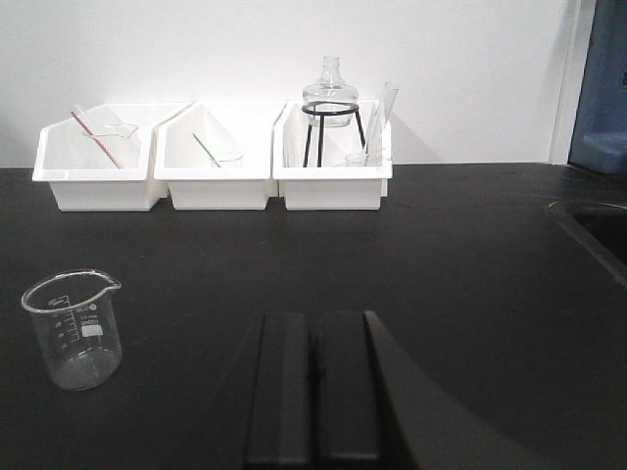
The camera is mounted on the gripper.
Q: Estimate how far the surface at 554,111 lies from the surface at 77,306 in the physical scene.
A: 31.6 inches
Q: In this photo, does the surface at 67,316 lie less than 9.3 inches from the point the shot was taken from? Answer yes or no.
A: no
Q: does the surface at 554,111 exceed 10 inches in distance from the camera
Answer yes or no.
A: yes
Q: Say whether the surface at 586,195 sits closer to the lens than the surface at 84,100 does. Answer yes or no.
A: yes
